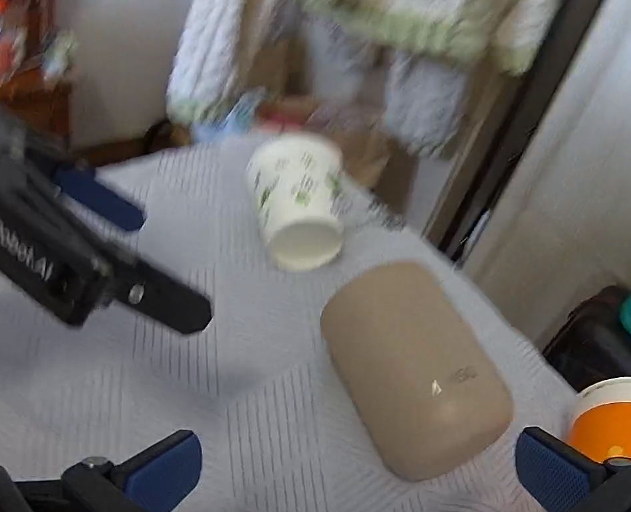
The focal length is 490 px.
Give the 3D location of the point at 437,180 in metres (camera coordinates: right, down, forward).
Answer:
(0.304, -0.195, 1.213)

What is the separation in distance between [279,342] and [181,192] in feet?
0.529

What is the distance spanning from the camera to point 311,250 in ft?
1.133

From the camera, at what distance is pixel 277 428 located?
0.261 m

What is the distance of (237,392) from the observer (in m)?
0.272

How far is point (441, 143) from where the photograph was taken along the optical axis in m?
1.069

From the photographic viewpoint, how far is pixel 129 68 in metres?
1.321

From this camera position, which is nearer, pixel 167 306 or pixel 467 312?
pixel 167 306

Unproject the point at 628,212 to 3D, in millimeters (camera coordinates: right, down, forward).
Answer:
(561, -96, 768)

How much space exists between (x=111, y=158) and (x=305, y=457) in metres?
1.443

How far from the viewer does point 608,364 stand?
2.205 ft

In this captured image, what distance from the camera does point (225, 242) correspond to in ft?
1.182

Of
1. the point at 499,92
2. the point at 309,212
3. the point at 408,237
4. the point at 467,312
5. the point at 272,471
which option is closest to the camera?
the point at 272,471

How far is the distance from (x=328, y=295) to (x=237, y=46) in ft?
2.305

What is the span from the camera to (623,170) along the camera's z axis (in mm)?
754

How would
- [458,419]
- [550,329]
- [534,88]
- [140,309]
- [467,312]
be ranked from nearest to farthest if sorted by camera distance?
1. [140,309]
2. [458,419]
3. [467,312]
4. [534,88]
5. [550,329]

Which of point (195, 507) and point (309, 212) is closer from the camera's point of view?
point (195, 507)

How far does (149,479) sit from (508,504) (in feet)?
0.787

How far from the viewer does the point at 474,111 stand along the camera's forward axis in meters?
1.059

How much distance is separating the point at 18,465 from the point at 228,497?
114mm

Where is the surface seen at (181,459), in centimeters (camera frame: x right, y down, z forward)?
(-3.4, 4.9, 11.2)

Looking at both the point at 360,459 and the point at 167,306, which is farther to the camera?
the point at 360,459

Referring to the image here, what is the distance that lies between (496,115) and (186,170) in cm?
90.1
